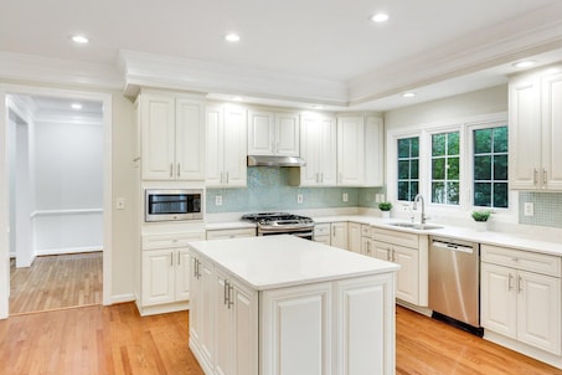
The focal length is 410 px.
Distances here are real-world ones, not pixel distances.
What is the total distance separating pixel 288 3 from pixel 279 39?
744mm

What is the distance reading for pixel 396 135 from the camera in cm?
549

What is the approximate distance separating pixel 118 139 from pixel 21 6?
184 cm

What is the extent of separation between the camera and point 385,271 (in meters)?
2.35

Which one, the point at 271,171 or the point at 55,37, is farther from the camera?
the point at 271,171

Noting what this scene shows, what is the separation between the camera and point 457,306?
12.4ft

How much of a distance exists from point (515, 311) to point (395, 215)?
7.56 ft

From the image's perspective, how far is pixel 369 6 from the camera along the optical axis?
2.84m

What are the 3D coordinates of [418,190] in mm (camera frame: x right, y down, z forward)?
(1754, 37, 5124)

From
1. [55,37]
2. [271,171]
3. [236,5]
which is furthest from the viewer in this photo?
[271,171]

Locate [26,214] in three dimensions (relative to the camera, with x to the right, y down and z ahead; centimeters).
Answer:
(-401, 42, 665)

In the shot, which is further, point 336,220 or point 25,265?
point 25,265

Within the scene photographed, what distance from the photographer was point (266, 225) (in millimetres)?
4752

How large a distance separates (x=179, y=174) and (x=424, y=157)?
9.62 feet

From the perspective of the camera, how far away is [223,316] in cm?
252

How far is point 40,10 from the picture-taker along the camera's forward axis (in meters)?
3.00

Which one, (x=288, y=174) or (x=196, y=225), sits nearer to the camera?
(x=196, y=225)

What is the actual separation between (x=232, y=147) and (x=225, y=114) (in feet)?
1.28

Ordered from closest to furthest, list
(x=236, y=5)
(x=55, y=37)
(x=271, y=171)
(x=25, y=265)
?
(x=236, y=5) < (x=55, y=37) < (x=271, y=171) < (x=25, y=265)

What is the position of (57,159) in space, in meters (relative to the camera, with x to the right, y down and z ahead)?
(-3.98, -0.51, 7.48)

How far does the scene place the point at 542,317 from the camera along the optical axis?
306 centimetres

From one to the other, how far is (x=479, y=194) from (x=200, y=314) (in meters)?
3.13

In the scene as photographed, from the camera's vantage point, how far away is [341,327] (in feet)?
7.39
